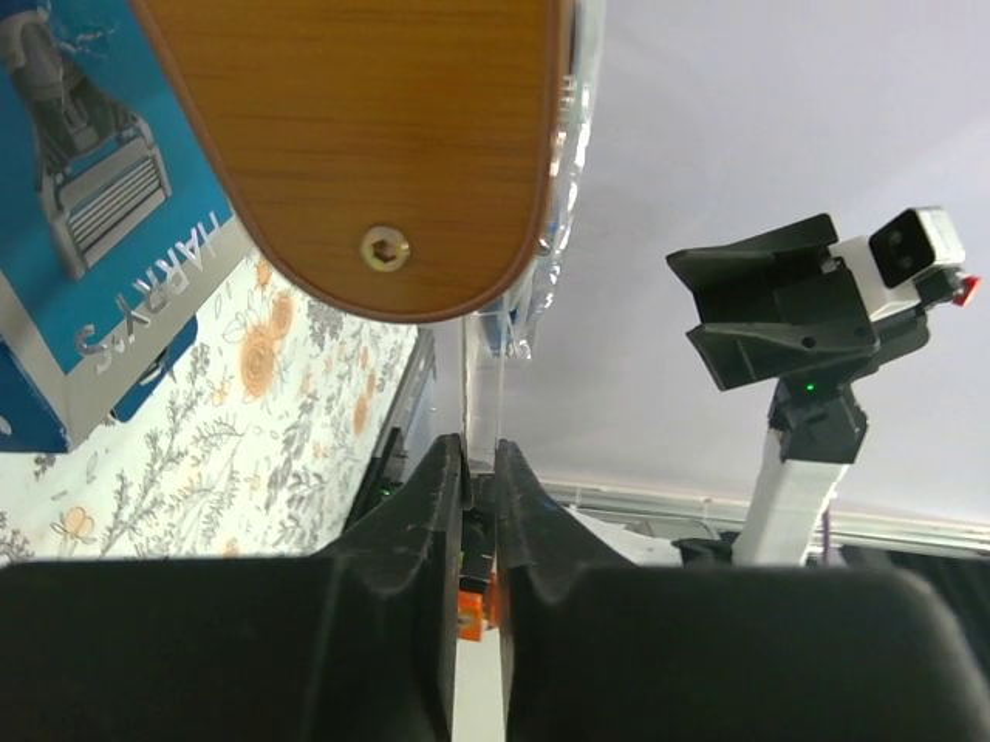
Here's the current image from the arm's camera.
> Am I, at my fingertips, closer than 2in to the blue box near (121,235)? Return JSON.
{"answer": false}
